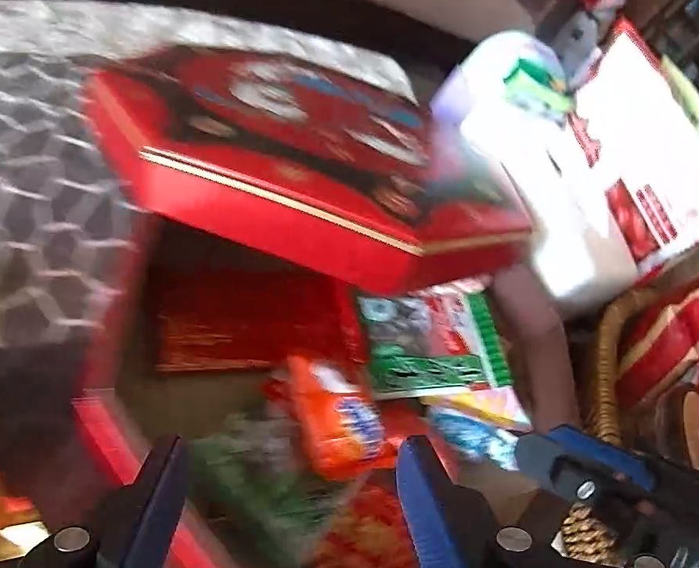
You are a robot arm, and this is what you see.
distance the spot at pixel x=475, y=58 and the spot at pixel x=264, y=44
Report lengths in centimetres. 20.8
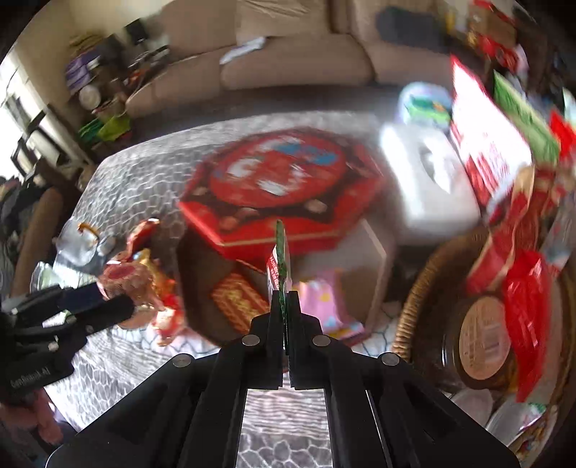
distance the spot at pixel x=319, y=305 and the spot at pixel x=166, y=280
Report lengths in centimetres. 23.3
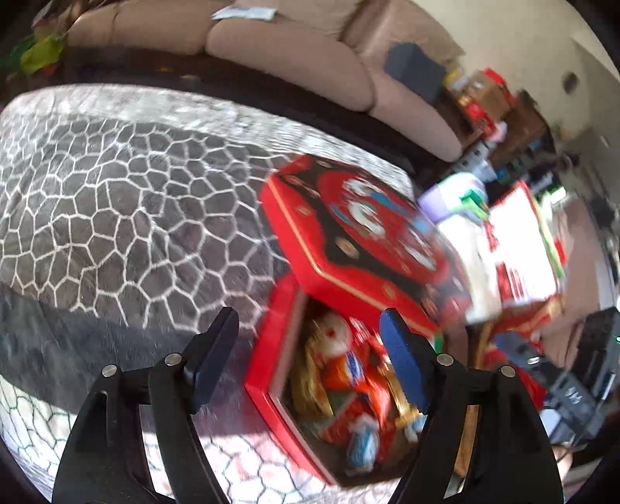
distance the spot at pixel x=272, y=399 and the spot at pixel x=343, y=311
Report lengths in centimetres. 8.0
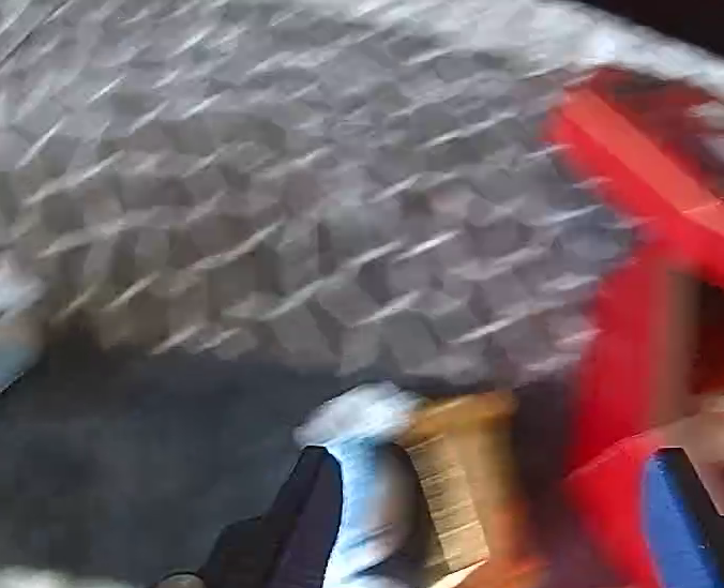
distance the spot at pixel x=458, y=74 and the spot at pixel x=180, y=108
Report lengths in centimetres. 16.9
